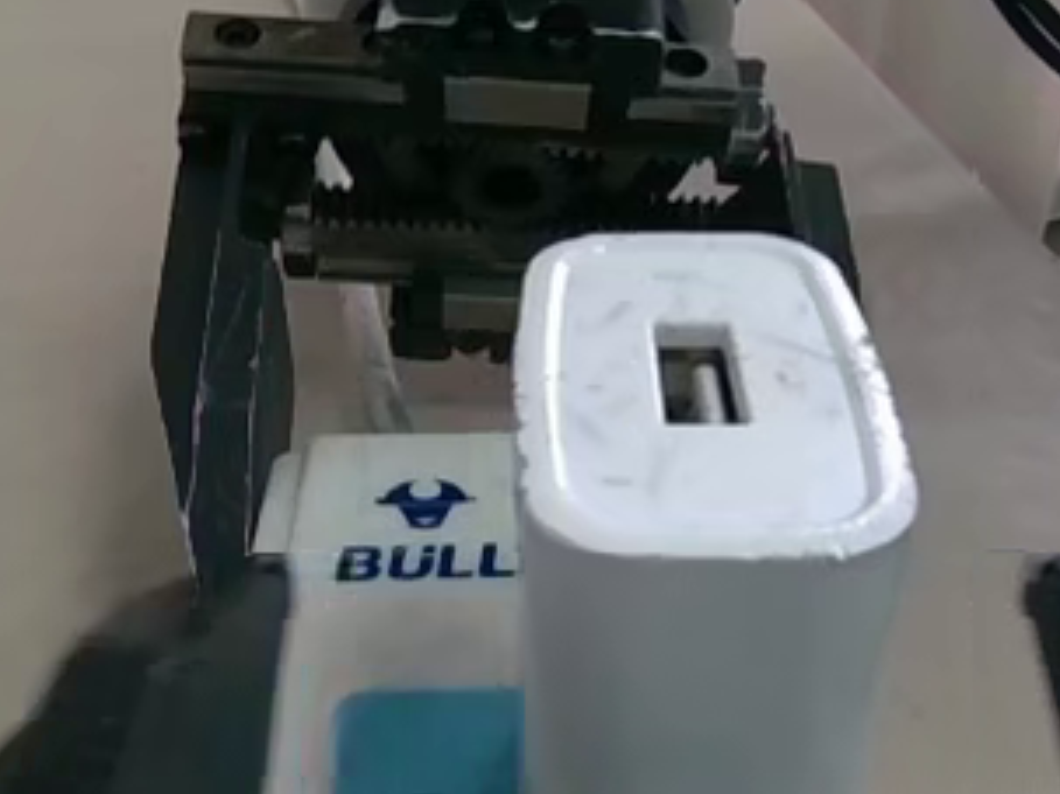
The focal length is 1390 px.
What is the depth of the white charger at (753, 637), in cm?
8.5
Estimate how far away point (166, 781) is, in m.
0.075
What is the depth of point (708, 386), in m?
0.098
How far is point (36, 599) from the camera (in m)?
0.196
